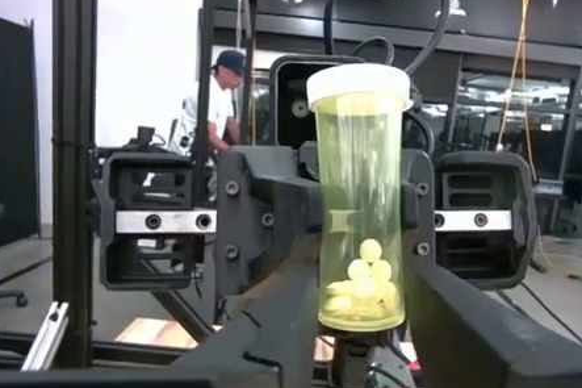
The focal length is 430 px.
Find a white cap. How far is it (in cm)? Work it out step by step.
Pixel: (365, 76)
Edge pixels: (308, 86), (409, 86)
Size in pixels = 409 - 308 = 101 px
Real size ≈ 2.5 cm
Distance = focal length * real size / size in pixels = 430 * 2.5 / 101 = 10.6 cm
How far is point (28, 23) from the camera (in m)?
3.445
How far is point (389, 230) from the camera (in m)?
0.104
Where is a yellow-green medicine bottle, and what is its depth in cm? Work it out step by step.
Pixel: (360, 103)
Edge pixels: (357, 65), (371, 330)
Size in pixels = sqrt((371 - 357)^2 + (330 - 65)^2) = 265 px
Real size ≈ 6.3 cm
Distance = focal length * real size / size in pixels = 430 * 6.3 / 265 = 10.2 cm
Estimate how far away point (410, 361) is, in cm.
58.5
